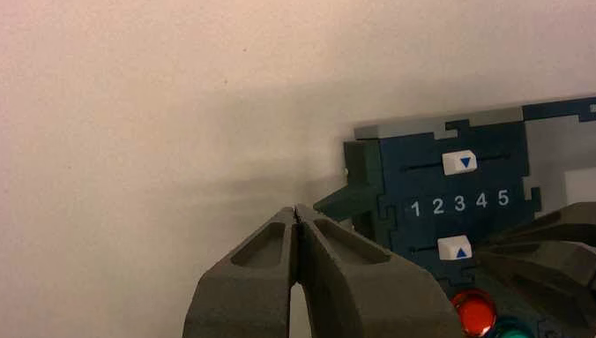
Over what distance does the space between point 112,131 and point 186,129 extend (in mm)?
66

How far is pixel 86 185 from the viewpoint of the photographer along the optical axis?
1.072ft

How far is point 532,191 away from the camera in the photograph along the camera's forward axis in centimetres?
27.0

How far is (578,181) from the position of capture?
27.3cm

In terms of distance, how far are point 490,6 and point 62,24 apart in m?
0.382

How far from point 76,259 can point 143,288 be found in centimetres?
6.6

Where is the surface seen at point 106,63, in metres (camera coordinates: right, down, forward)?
(-0.170, -0.094, 0.322)

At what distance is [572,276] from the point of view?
0.186 meters

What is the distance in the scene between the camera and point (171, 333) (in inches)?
13.42

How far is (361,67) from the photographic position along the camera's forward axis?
13.40 inches

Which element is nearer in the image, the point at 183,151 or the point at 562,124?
the point at 562,124

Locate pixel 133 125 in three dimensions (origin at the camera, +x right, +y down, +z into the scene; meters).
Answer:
(-0.146, -0.038, 0.327)

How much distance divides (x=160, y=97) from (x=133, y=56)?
0.044m

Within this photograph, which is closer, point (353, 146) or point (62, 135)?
point (353, 146)

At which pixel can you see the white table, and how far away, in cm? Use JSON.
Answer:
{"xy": [116, 117], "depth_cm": 32.6}

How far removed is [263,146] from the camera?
0.337 metres

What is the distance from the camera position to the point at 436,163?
263mm
